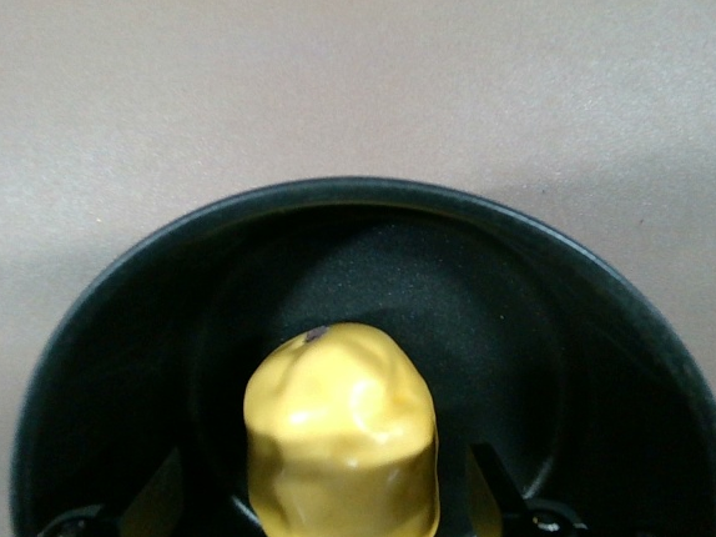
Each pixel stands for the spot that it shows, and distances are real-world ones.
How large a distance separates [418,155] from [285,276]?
0.068 m

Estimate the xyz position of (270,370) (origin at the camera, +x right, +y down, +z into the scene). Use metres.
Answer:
(-0.027, 0.032, 0.150)

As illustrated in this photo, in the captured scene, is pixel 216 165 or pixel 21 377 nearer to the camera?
pixel 216 165

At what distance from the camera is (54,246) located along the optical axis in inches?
7.73

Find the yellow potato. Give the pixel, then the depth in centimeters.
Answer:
(342,455), 13.7 centimeters

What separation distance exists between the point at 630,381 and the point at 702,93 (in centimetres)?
10.9

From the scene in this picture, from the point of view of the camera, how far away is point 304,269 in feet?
0.609

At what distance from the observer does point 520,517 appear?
0.105 metres

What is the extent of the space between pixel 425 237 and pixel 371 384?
0.062 metres

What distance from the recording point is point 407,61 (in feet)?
0.570

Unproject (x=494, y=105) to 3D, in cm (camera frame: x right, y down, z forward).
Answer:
(4.9, -5.8, 17.3)

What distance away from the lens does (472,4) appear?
0.556ft

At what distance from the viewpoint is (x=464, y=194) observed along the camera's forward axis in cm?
9.3

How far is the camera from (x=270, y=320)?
191 millimetres

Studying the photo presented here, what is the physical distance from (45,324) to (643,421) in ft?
0.732

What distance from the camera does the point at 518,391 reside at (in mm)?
185

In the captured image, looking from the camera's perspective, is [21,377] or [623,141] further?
[21,377]

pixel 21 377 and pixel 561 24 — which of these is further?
pixel 21 377
